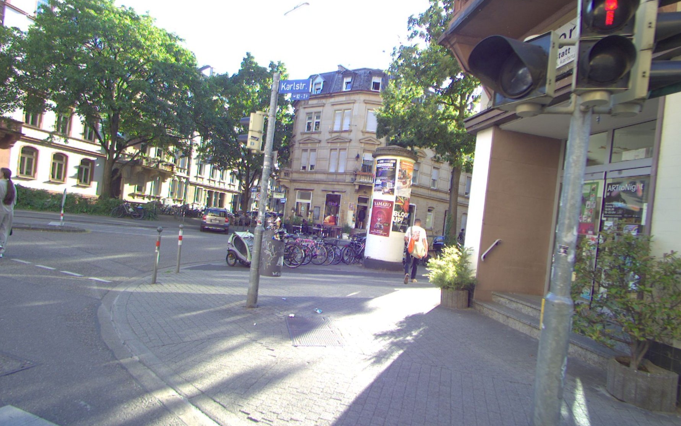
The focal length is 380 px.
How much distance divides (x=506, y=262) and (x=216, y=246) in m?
11.8

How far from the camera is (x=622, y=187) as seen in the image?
5.70m

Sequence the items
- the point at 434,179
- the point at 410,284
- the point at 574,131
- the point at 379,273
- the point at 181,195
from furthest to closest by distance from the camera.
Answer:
the point at 181,195
the point at 434,179
the point at 379,273
the point at 410,284
the point at 574,131

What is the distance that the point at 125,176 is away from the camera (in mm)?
37599

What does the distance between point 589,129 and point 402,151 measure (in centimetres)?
1107

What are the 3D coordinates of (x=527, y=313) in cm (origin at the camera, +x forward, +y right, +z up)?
(585, 289, -149)

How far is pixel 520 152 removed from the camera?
22.4ft

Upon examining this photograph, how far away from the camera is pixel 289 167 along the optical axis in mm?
38109

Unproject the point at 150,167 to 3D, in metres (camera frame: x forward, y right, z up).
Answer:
(39.19, -19.93, 4.53)

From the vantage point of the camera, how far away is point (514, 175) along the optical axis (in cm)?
682

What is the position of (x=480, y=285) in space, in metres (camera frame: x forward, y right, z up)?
(6.67, 2.46, -1.23)

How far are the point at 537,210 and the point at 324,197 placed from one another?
91.9ft

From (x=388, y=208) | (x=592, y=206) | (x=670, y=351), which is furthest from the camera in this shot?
(x=388, y=208)

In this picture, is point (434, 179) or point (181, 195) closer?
point (434, 179)

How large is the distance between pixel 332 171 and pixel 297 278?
1022 inches

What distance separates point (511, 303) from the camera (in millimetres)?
6246

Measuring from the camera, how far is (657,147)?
3.93 m

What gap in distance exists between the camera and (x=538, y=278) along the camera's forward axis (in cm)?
690

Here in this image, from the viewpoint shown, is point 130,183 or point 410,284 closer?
point 410,284

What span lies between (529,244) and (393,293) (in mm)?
2776

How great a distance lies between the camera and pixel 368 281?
32.0 feet

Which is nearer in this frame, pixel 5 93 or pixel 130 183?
pixel 5 93

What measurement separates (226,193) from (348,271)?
4616 centimetres
